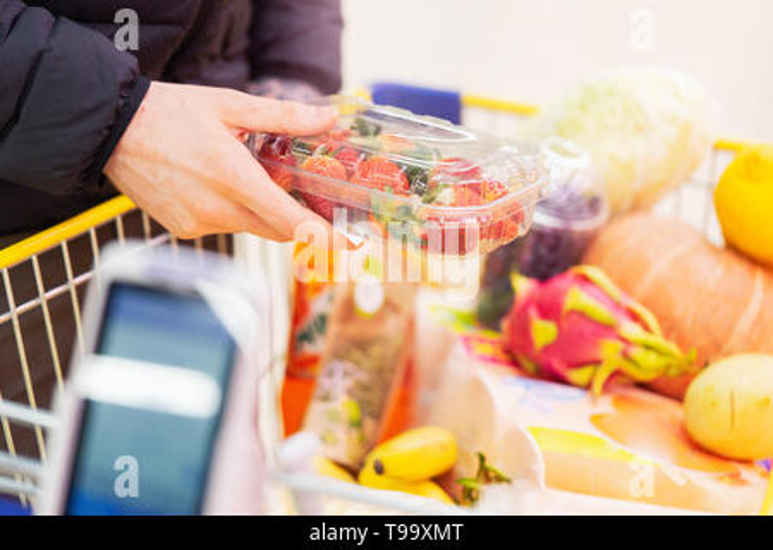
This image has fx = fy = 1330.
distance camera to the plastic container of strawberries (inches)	34.0
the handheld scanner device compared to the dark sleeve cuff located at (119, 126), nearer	handheld scanner device
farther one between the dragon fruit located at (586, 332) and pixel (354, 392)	pixel (354, 392)
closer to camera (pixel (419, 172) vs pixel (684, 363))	pixel (419, 172)
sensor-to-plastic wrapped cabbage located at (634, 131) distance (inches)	44.4
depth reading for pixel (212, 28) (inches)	39.8
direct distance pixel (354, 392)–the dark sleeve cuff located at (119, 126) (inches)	16.9
